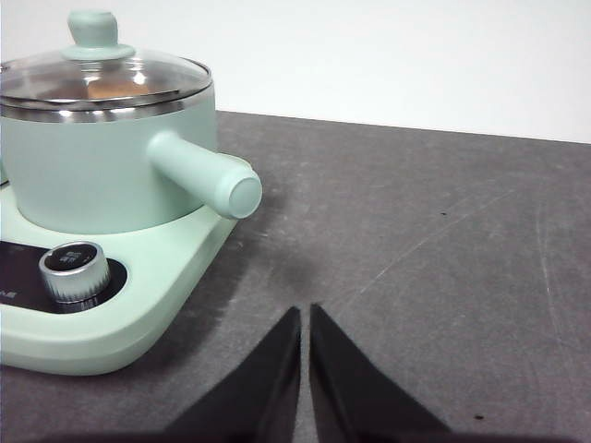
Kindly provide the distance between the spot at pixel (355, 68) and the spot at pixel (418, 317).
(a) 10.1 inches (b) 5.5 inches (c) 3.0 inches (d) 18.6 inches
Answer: (d)
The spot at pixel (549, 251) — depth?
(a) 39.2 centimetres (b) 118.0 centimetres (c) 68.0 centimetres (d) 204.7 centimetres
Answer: (a)
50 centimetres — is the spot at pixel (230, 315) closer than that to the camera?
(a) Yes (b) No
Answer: (a)
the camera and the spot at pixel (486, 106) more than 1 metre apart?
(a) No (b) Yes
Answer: (a)
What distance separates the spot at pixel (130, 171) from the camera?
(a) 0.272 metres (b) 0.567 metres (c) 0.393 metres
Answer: (a)
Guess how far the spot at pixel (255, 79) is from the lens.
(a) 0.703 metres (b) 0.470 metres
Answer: (a)
